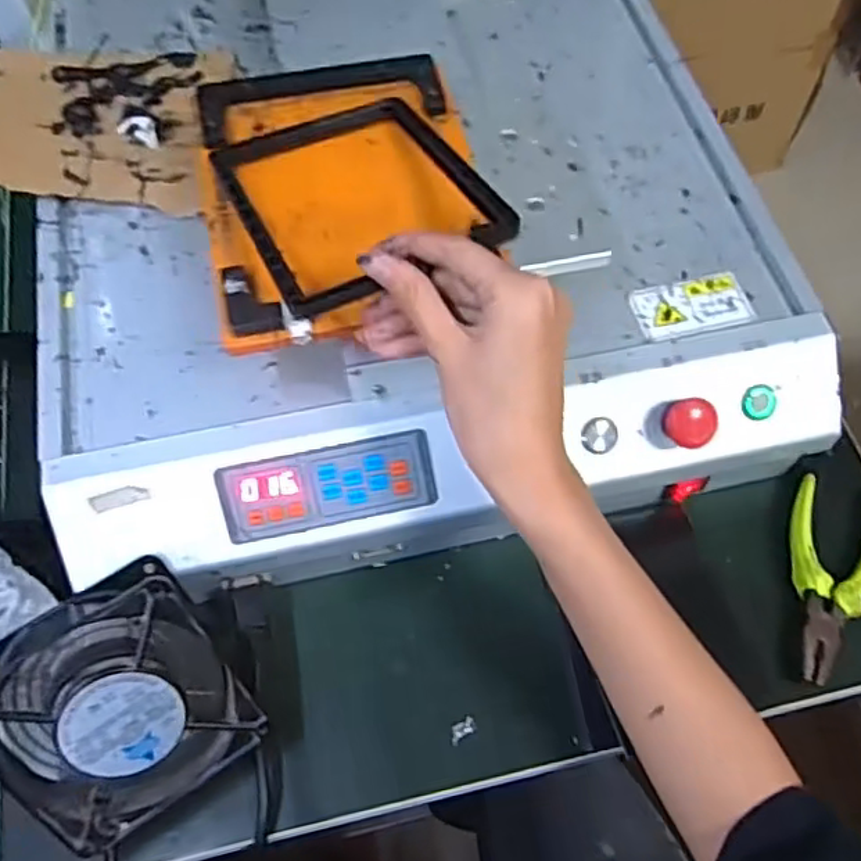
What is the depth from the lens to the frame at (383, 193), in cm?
40.7
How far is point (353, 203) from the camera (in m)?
0.432
